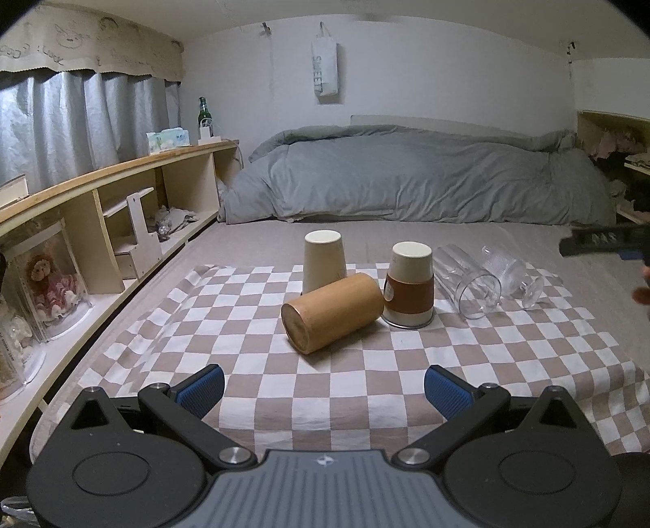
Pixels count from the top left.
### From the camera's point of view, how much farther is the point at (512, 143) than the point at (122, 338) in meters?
0.727 meters

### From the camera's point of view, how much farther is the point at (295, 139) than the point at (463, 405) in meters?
1.101 meters

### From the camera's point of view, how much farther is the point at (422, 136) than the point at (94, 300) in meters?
0.649 meters

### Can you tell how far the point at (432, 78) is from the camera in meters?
1.118 meters

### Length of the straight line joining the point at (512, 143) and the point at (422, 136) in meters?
0.496 meters

